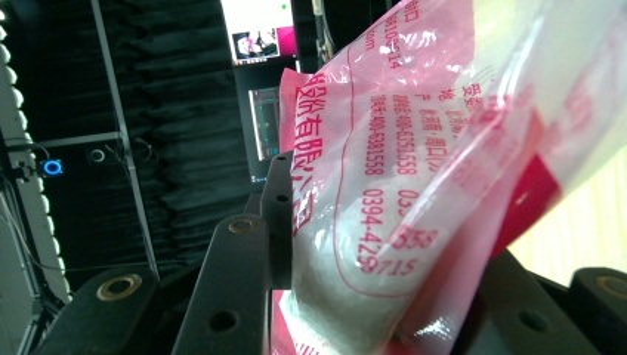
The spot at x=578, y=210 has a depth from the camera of 0.29 metres.
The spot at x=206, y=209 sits 3.38 metres from the camera.
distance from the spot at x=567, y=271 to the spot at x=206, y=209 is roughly 3.37 metres
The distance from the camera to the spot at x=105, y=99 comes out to 3.25 metres.
